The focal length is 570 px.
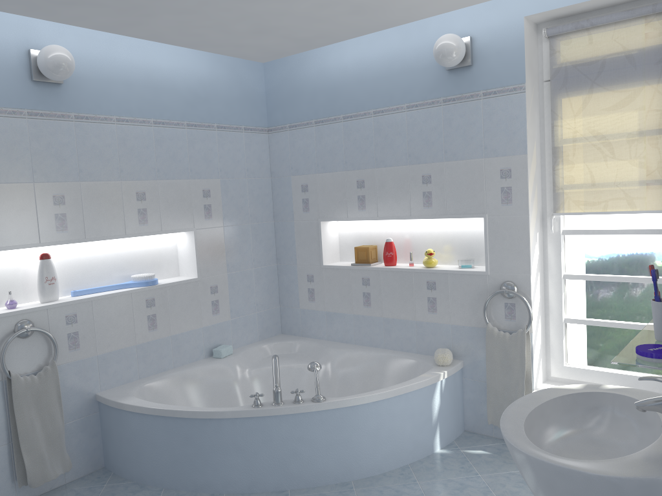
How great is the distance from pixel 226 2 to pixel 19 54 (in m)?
1.21

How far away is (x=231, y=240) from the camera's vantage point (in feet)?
13.4

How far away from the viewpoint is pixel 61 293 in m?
3.34

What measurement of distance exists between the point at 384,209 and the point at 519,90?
111 centimetres

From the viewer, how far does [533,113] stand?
3197mm

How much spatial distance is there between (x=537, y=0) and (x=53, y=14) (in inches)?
94.3

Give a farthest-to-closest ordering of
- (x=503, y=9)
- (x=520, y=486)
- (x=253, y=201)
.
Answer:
(x=253, y=201)
(x=503, y=9)
(x=520, y=486)

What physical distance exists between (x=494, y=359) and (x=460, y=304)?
38 centimetres

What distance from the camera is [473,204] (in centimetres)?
337

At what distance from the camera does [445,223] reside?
371 cm

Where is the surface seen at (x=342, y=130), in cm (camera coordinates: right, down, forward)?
(8, -81, 392)

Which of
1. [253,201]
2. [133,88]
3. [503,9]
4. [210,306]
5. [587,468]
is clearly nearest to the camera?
[587,468]

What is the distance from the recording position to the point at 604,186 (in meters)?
3.07

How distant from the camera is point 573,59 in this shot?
310 centimetres

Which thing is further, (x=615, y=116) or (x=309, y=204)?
(x=309, y=204)

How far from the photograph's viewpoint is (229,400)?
3748 mm

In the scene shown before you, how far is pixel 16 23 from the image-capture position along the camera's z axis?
2.96m

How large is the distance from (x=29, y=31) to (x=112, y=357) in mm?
1850

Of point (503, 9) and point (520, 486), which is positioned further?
point (503, 9)

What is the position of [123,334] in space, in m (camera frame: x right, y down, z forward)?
(-1.25, 0.52, 3.44)

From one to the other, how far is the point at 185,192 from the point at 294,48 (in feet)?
3.82

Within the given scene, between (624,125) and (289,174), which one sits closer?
(624,125)

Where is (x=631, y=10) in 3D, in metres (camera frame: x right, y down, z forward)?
(1.50, -1.19, 2.87)
